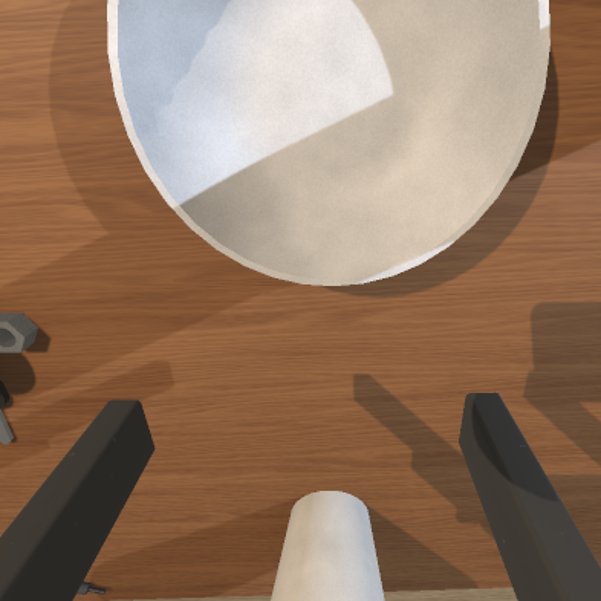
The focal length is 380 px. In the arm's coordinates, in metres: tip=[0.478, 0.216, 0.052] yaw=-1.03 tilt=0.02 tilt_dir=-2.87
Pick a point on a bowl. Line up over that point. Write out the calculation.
Bowl: pixel (329, 55)
Going straight down, the gripper lands at: (321, 269)
Offset right in the picture: about 0.007 m
Offset up in the picture: about 0.093 m
Picture right, in the arm's axes = (cos(yaw), sin(yaw)) = (cos(-1.03), sin(-1.03)) = (0.515, -0.857)
Picture up, in the arm's axes = (-sin(yaw), cos(yaw)) = (0.857, 0.515)
Move = offset right * picture right + offset up * picture up = 0.007 * (0.515, -0.857) + 0.093 * (0.857, 0.515) = (0.083, 0.042) m
New position = tip + move = (0.478, 0.216) + (0.083, 0.042) = (0.561, 0.258) m
Length of the move = sqrt(0.083^2 + 0.042^2) = 0.093 m
Lined up before the move (within 0.02 m)? 0.093 >= 0.02, so no
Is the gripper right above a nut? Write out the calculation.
Nut: pixel (3, 338)
Going straight down, the gripper lands at: (321, 269)
Offset right in the picture: about -0.173 m
Offset up in the picture: about -0.034 m
Picture right, in the arm's axes = (cos(yaw), sin(yaw)) = (cos(-1.03), sin(-1.03)) = (0.515, -0.857)
Picture up, in the arm's axes = (-sin(yaw), cos(yaw)) = (0.857, 0.515)
Move = offset right * picture right + offset up * picture up = -0.173 * (0.515, -0.857) + (-0.034) * (0.857, 0.515) = (-0.118, 0.131) m
New position = tip + move = (0.478, 0.216) + (-0.118, 0.131) = (0.360, 0.347) m
Length of the move = sqrt((-0.118)^2 + 0.131^2) = 0.176 m
Lined up (within 0.02 m)? 0.176 >= 0.02, so no
